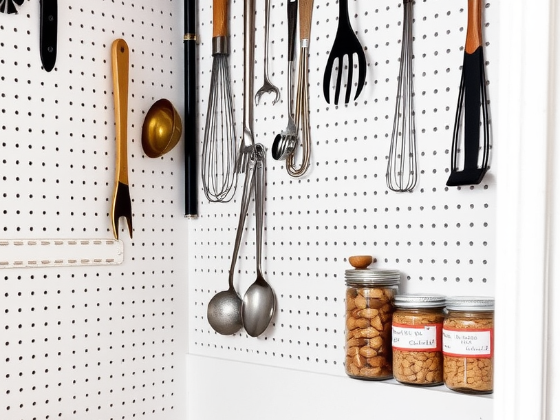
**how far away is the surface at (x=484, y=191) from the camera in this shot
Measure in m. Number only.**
1.15

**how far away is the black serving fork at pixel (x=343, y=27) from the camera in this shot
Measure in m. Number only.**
1.25

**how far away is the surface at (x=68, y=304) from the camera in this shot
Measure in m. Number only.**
1.34

